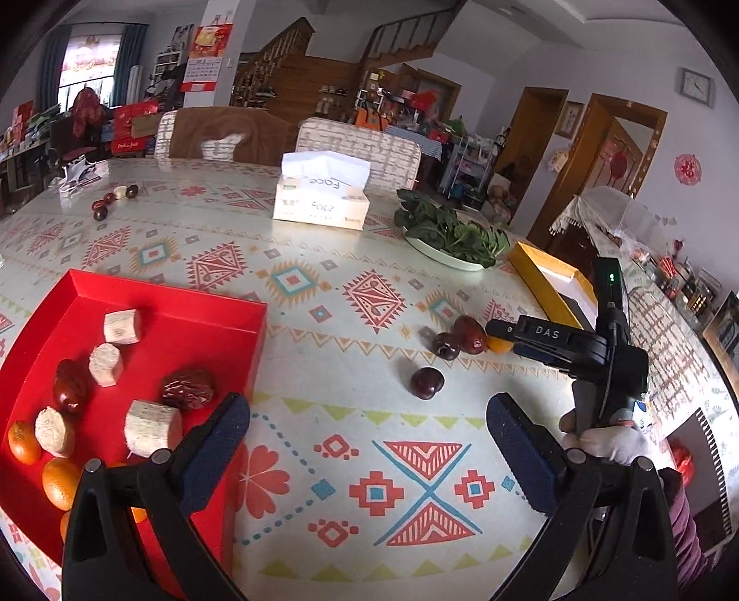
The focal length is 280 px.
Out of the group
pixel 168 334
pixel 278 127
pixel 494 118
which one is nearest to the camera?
pixel 168 334

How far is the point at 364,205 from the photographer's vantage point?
0.40 meters

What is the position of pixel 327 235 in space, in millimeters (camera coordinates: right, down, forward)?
(-59, -109, 393)

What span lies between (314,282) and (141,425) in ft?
0.75

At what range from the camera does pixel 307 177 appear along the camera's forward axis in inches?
14.98

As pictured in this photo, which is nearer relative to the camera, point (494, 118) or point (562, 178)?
point (562, 178)

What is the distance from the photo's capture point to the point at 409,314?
311 mm

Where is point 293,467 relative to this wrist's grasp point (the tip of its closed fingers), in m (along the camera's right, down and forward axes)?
(-0.049, 0.066, 0.030)

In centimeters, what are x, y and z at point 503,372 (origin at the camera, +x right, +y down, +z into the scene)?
(14.7, 6.6, 28.2)

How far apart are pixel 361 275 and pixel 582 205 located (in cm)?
181.6

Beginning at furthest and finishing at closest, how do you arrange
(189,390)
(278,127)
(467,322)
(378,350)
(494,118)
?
(494,118) > (278,127) > (467,322) > (378,350) > (189,390)

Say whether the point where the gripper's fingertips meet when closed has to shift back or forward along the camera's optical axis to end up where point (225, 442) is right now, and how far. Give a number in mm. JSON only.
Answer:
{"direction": "back", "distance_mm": 47}

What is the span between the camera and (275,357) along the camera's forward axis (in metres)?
0.22

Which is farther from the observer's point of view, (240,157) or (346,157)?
(240,157)

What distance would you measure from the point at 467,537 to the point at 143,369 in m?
0.27

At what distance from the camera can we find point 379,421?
8.04 inches

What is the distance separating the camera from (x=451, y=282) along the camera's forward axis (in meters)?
0.39

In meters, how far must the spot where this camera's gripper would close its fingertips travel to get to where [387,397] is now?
0.10

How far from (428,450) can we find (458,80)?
5.14 metres

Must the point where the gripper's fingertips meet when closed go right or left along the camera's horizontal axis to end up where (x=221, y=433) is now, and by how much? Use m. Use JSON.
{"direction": "left", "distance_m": 0.050}

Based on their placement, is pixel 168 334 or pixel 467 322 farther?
pixel 467 322

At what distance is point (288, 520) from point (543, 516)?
204mm

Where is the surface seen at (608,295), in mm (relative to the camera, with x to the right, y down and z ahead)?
(198, -13, 172)

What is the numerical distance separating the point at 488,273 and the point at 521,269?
103 millimetres

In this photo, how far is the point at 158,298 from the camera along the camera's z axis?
19.5 centimetres

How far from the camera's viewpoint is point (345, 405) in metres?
0.21

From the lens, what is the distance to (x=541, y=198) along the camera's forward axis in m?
2.39
